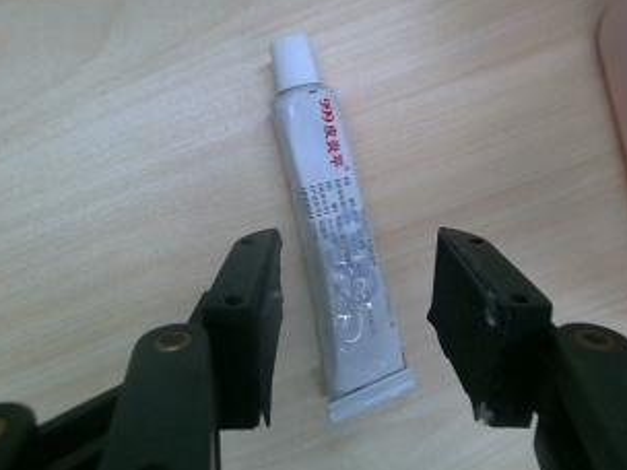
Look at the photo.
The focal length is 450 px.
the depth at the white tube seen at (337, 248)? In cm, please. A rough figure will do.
15 cm.

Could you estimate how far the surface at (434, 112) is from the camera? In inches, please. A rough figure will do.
6 in.

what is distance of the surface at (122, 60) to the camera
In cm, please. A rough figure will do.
15 cm.

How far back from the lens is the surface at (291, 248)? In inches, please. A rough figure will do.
6 in.

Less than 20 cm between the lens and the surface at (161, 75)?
Yep.

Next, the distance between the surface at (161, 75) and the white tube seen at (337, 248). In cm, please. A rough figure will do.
8 cm.

